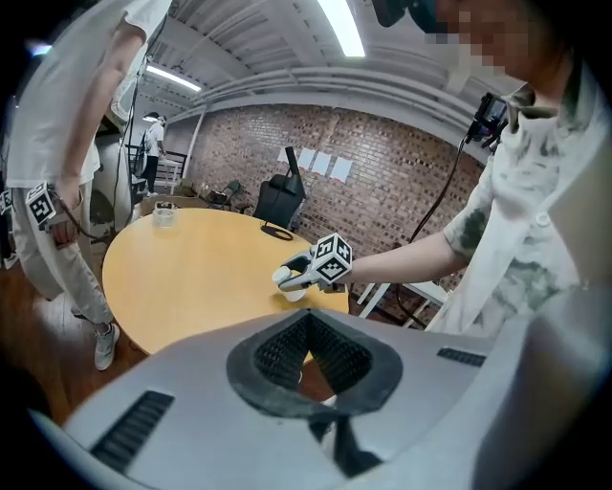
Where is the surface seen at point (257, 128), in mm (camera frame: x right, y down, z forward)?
(-887, -2079, 2145)

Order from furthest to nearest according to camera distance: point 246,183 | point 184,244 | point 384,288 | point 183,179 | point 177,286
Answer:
point 183,179 > point 246,183 > point 384,288 > point 184,244 > point 177,286

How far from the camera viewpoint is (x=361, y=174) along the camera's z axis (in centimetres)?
165.8

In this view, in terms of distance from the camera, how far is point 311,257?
390mm

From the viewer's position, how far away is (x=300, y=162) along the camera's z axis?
194.8cm

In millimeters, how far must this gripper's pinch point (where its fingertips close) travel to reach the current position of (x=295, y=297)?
327

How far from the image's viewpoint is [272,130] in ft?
6.709

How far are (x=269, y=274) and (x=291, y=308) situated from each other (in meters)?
0.164

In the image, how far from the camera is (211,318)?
10.74 inches

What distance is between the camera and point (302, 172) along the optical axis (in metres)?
1.960

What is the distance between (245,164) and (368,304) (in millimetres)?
2897

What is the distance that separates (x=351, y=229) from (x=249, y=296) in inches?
65.22

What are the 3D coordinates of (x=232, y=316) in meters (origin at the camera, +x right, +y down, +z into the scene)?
(-0.177, 0.176, 0.304)

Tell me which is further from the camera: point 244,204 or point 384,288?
point 244,204

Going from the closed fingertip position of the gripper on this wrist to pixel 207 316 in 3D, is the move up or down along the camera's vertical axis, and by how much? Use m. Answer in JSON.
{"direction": "down", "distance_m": 0.114}

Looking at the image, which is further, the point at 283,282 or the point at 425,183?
the point at 425,183

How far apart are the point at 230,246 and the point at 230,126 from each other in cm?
335.1

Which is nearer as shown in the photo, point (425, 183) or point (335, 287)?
point (335, 287)

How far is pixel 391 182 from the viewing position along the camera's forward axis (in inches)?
60.01

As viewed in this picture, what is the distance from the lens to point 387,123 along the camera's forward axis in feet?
4.559

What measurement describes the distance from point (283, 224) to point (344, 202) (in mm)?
835

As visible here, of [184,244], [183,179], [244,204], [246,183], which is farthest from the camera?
[183,179]

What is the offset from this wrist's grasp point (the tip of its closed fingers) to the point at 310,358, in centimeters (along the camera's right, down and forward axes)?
(0.0, 19.9, 15.7)

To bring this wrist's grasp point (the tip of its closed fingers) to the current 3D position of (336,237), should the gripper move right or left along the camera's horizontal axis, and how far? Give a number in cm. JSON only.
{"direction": "right", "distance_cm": 5.8}

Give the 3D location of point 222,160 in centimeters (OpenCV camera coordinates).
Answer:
(-179.8, -177.0, 258.1)

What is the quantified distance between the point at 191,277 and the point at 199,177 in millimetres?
3978

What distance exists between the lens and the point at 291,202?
163.2cm
